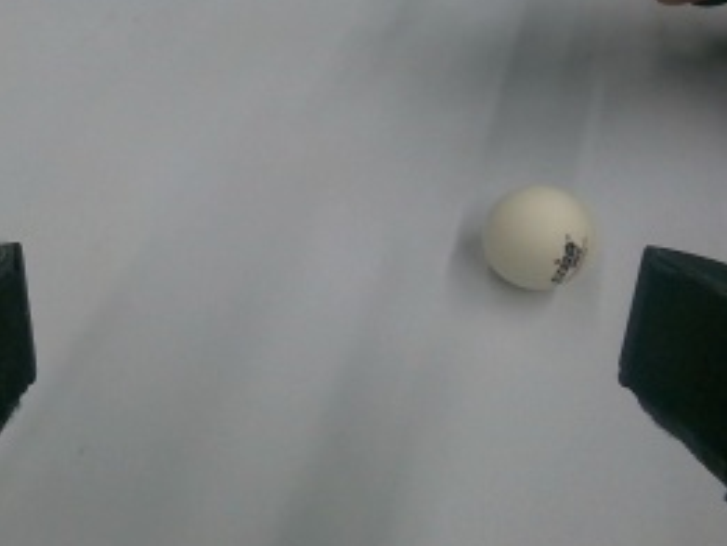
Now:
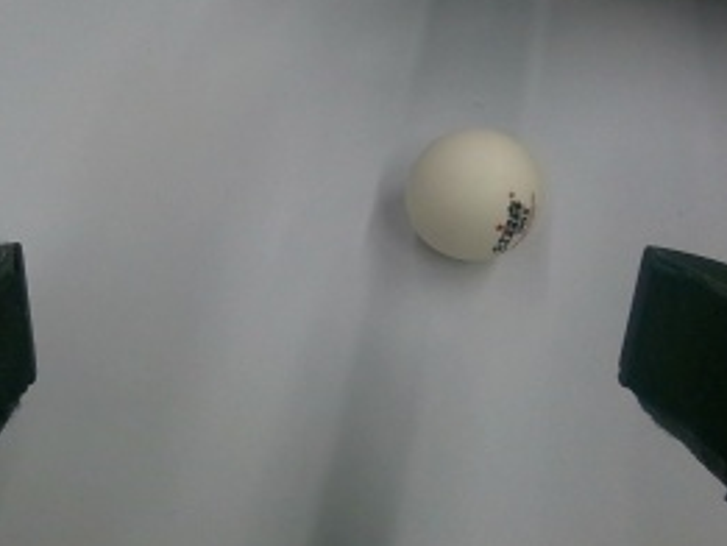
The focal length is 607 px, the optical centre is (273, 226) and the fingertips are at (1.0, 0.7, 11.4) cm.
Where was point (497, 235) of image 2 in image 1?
[555, 267]
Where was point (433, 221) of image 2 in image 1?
[503, 256]
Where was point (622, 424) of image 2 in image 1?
[652, 434]
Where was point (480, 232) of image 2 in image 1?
[541, 265]
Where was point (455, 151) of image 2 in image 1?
[522, 201]
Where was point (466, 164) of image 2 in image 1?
[531, 210]
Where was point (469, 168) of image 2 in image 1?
[533, 213]
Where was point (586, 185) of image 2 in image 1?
[633, 238]
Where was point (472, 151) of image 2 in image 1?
[535, 201]
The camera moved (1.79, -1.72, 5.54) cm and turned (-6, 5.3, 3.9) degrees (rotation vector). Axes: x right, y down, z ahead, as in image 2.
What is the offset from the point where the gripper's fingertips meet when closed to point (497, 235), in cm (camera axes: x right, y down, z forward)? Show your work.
In image 1: (555, 267)
Lens distortion: small
Without the rotation = (555, 267) rotated by (6, -5.3, -3.9) degrees = (489, 186)
Shift in y = 186 − 235 = -49 px
Pixels from centre = 186 − 226 = -40 px
Depth = (focal length × move down − pixels from centre × move ahead) / shift = (607 × (-1.72) − (-40) × 5.54) / (-49) = (-1044.04 − (-221.6)) / (-49) = -822.44 / (-49) = 16.8 cm
Right of the camera = (x − centre x) × depth / focal length = (497 − 273) × 16.8 / 607 = 6.2 cm
Down from the camera = (y − centre y) × depth / focal length = (235 − 226) × 16.8 / 607 = 0.2 cm
Offset = (right, down, depth) − fingertips = (6.2, 0.2, 16.8) − (1.0, 0.7, 11.4) = (5.2, -0.5, 5.4) cm
Would the fingertips close on that exact spot? no
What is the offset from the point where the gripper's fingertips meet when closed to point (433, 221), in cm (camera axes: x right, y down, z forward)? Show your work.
In image 1: (503, 256)
Lens distortion: small
Without the rotation = (503, 256) rotated by (6, -5.3, -3.9) degrees = (440, 179)
Shift in y = 179 − 221 = -42 px
Pixels from centre = 179 − 226 = -47 px
Depth = (focal length × move down − pixels from centre × move ahead) / shift = (607 × (-1.72) − (-47) × 5.54) / (-42) = (-1044.04 − (-260.38)) / (-42) = -783.66 / (-42) = 18.7 cm
Right of the camera = (x − centre x) × depth / focal length = (433 − 273) × 18.7 / 607 = 4.9 cm
Down from the camera = (y − centre y) × depth / focal length = (221 − 226) × 18.7 / 607 = -0.2 cm
Offset = (right, down, depth) − fingertips = (4.9, -0.2, 18.7) − (1.0, 0.7, 11.4) = (3.9, -0.9, 7.3) cm
Would the fingertips close on that exact spot? no
